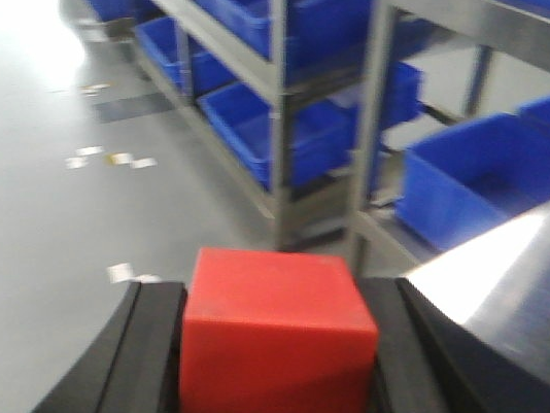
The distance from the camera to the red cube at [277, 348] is 0.09 m.
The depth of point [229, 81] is 2.01 m.
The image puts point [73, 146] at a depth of 1.90 m.
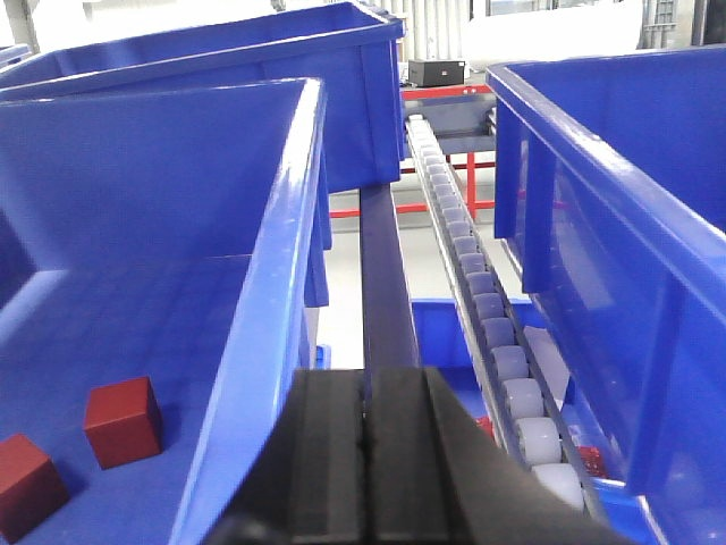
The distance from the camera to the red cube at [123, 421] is 0.32 m.
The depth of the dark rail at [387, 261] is 0.51 m.
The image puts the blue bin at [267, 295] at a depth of 0.19 m.
